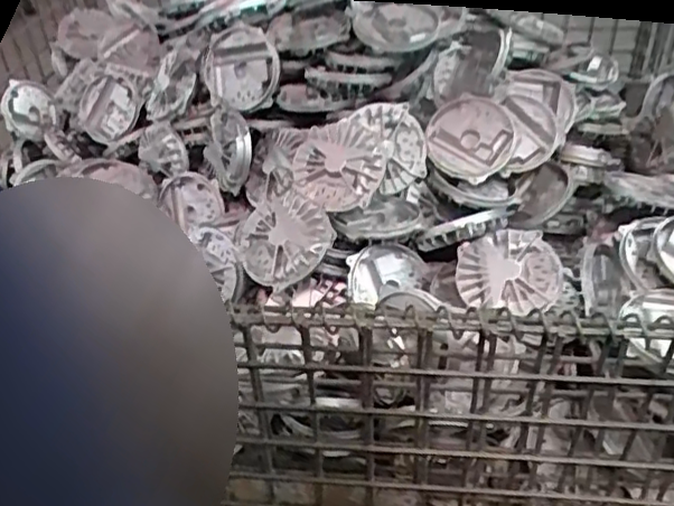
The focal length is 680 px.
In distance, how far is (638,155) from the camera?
89.4cm

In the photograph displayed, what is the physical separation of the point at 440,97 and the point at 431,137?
110 millimetres

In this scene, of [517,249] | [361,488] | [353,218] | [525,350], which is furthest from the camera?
[353,218]

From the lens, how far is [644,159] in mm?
894

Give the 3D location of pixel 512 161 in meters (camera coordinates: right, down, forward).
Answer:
(0.228, -0.119, 0.885)

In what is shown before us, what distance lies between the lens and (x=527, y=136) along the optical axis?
93.6cm

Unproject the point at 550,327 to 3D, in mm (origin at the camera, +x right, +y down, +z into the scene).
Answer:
(167, 58, 532)

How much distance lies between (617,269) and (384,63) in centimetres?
43.5

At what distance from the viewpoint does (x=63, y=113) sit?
4.224 feet

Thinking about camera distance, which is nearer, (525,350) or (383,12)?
(525,350)

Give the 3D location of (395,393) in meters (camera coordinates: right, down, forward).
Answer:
(0.058, 0.138, 0.671)

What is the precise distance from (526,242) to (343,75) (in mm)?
367

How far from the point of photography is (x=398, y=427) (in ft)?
2.268

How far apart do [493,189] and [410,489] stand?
0.381m

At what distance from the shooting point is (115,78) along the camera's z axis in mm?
1225

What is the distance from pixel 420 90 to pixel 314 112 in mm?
166

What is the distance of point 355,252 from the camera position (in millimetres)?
774

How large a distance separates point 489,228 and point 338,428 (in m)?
0.271

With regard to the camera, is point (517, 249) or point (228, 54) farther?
point (228, 54)

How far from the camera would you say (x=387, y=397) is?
67.8 cm

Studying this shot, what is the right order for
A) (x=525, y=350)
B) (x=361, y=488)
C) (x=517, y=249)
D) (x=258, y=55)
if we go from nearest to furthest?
(x=525, y=350) < (x=361, y=488) < (x=517, y=249) < (x=258, y=55)

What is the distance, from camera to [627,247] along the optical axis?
754mm
